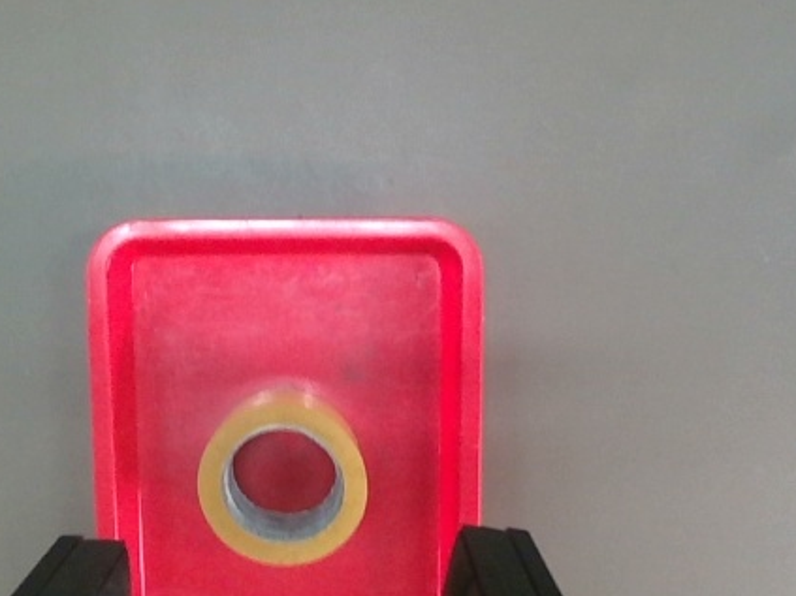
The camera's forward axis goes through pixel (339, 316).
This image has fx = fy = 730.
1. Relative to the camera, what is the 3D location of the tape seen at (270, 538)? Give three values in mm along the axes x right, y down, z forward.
(-47, 151, 494)
